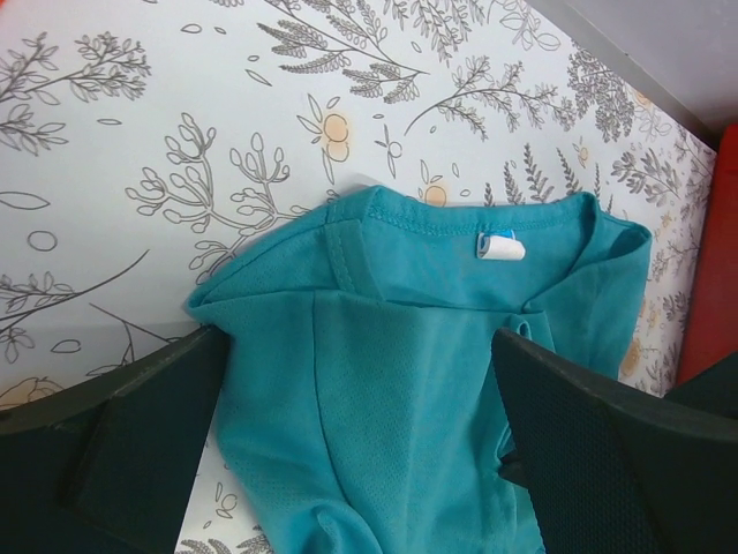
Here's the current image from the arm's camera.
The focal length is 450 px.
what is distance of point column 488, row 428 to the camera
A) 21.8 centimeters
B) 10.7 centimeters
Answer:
A
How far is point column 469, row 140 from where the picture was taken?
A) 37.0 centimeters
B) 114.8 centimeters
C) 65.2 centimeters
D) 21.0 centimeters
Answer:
D
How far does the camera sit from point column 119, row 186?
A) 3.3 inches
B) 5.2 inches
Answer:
B
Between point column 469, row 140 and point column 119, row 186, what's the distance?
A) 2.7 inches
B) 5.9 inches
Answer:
B
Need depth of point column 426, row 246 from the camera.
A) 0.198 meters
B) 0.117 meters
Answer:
A
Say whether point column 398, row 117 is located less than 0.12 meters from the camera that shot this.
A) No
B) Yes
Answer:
A
